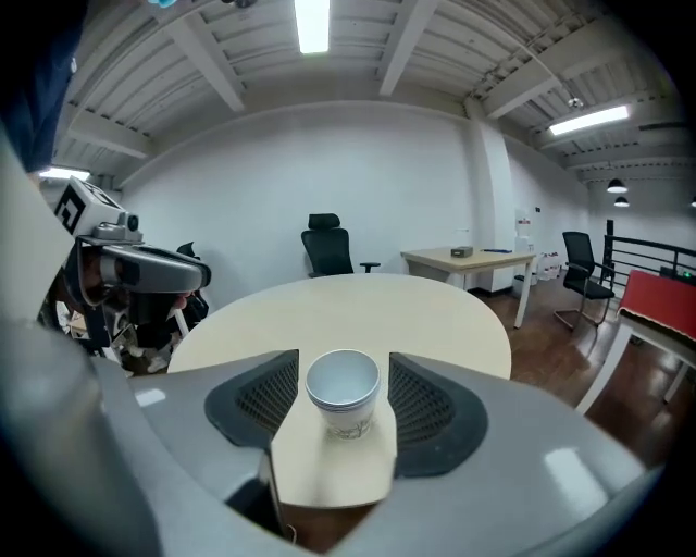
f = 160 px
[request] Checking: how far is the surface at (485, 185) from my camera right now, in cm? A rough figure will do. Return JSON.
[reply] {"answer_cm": 152}
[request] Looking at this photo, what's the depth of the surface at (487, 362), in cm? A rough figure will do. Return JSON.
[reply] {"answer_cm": 21}
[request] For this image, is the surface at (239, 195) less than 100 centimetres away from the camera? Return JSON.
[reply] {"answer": false}
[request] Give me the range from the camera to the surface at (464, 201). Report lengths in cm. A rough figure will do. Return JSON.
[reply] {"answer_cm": 169}
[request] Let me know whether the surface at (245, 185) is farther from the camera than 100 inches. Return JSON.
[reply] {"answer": false}
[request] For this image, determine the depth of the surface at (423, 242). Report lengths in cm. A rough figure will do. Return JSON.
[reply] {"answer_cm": 176}
